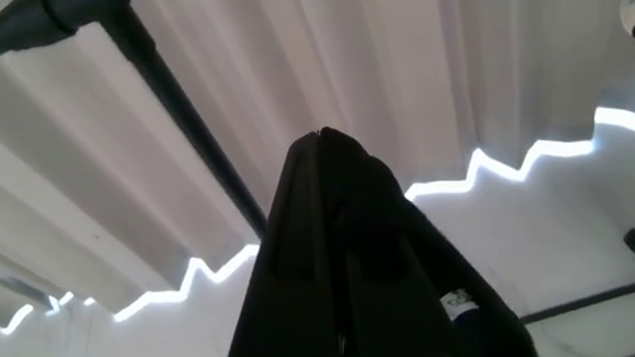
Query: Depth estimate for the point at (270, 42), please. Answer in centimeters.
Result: 103.5 centimeters
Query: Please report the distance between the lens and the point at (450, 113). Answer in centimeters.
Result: 133.7 centimeters
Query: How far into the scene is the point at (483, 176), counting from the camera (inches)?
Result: 54.0 inches
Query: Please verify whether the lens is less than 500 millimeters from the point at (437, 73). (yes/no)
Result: No
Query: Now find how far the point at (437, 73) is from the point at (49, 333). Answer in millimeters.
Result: 1562 millimeters
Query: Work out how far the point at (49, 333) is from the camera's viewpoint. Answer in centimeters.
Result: 147.3 centimeters
